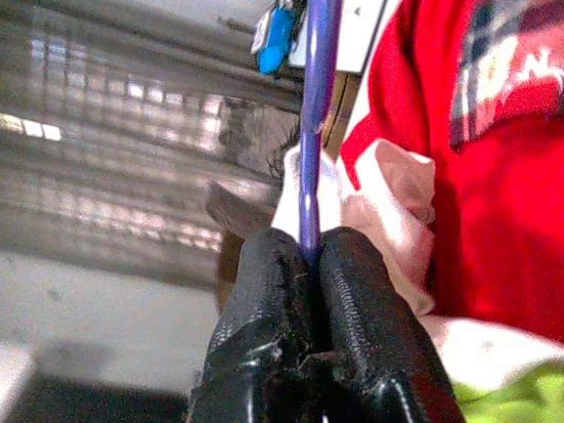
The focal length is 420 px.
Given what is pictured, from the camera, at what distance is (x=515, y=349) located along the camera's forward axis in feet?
0.45

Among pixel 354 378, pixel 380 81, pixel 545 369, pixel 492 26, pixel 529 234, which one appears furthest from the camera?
pixel 380 81

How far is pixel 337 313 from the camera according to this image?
0.07 m

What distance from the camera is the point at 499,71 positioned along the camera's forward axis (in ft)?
0.55

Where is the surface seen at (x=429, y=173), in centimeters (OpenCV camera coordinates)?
(8.1, -2.1, 22.7)

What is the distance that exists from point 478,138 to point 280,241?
0.14m

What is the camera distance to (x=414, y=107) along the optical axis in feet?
0.85

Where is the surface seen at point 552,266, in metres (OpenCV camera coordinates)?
(0.091, 0.019, 0.139)

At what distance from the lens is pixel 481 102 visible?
0.572 feet

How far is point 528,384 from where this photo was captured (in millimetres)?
130

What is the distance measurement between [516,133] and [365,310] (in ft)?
0.41

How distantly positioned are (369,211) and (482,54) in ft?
0.28

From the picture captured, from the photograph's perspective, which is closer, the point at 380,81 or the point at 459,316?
the point at 459,316

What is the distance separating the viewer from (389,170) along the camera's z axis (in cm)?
22.7

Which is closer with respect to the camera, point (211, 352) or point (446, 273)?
point (211, 352)

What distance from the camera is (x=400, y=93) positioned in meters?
0.27

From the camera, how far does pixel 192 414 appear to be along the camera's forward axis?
59mm

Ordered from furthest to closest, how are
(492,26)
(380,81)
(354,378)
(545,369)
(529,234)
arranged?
(380,81), (492,26), (529,234), (545,369), (354,378)

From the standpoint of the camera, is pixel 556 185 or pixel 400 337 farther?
pixel 556 185

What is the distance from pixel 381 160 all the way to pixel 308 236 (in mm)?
151

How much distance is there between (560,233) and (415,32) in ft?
0.59

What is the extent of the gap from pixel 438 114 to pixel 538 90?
0.284ft

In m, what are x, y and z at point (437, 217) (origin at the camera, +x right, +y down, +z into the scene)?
(0.081, 0.003, 0.217)
